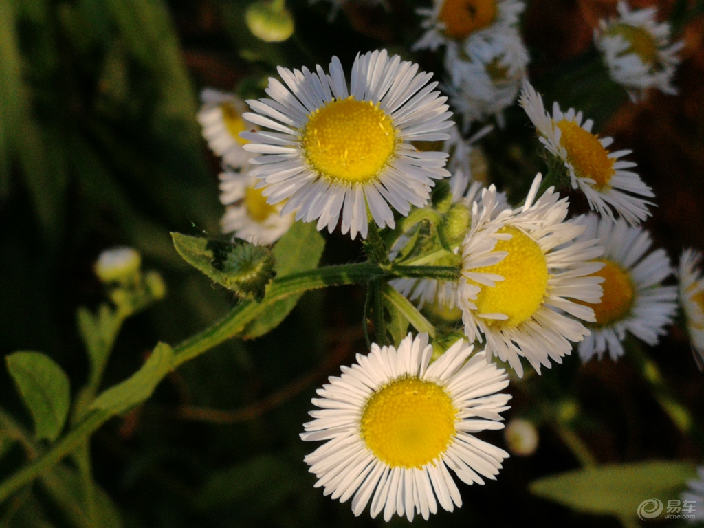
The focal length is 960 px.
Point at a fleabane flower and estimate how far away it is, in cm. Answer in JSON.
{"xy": [349, 141], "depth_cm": 7.5}
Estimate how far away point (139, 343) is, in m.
0.13
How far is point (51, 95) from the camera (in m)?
0.12
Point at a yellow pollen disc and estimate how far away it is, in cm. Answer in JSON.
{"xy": [515, 281], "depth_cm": 7.4}
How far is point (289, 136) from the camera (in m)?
0.08
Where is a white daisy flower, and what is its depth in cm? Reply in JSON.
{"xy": [408, 428], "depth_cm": 7.5}
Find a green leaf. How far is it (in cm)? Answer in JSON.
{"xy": [616, 486], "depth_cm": 11.2}
